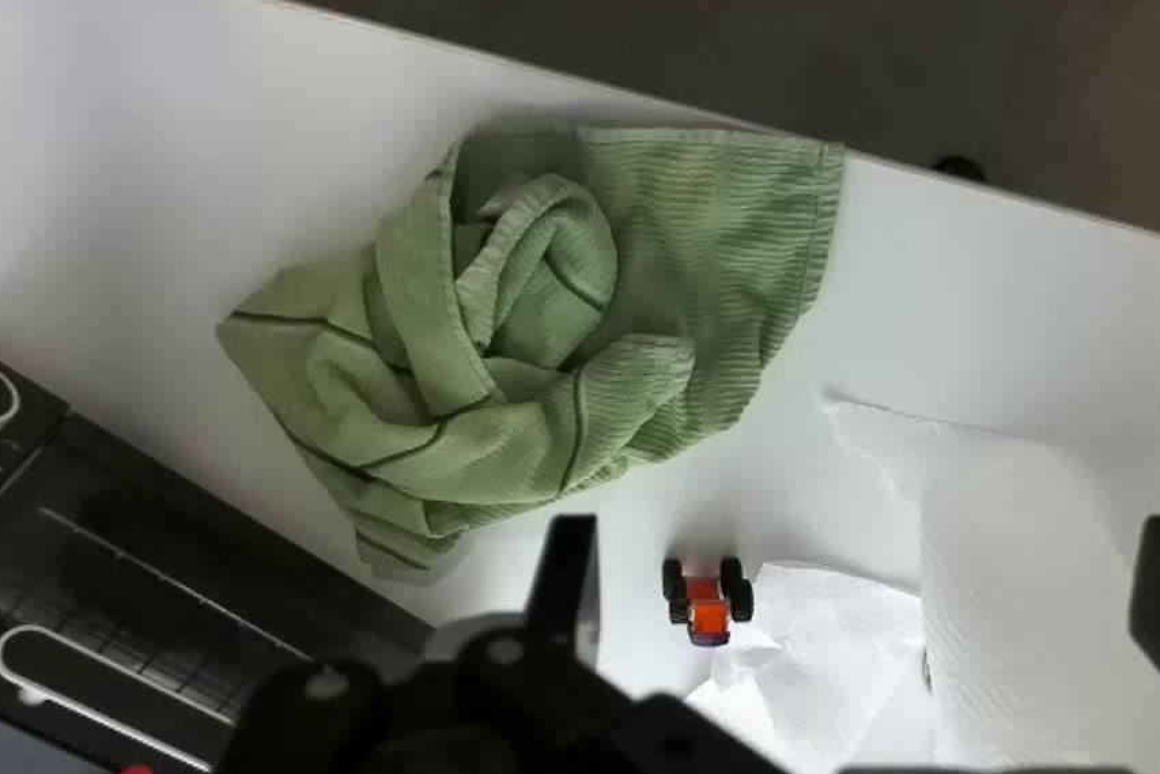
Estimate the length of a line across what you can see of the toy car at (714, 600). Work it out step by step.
Actual size ≈ 5.4 cm
Endpoints: (667, 602), (752, 600)
Apparent size = √((752 - 667)² + (602 - 600)²) = 85 px
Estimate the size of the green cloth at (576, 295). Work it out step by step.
Actual size ≈ 33.7 cm
Endpoints: (314, 473), (808, 140)
Apparent size = √((808 - 314)² + (473 - 140)²) = 596 px
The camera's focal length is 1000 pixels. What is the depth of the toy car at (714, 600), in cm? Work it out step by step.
Distance = focal length · actual size / apparent size = 1000 · 5.4 / 85 = 63.5 cm
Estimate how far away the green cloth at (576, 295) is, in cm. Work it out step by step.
Distance = focal length · actual size / apparent size = 1000 · 33.7 / 596 = 56.5 cm
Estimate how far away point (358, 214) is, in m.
0.542
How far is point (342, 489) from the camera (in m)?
0.577
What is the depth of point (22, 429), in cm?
52.3
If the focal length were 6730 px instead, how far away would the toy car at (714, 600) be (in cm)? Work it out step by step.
Distance = focal length · actual size / apparent size = 6730 · 5.4 / 85 = 427.6 cm
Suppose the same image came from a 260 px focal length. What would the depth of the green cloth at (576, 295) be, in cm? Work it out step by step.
Distance = focal length · actual size / apparent size = 260 · 33.7 / 596 = 14.7 cm
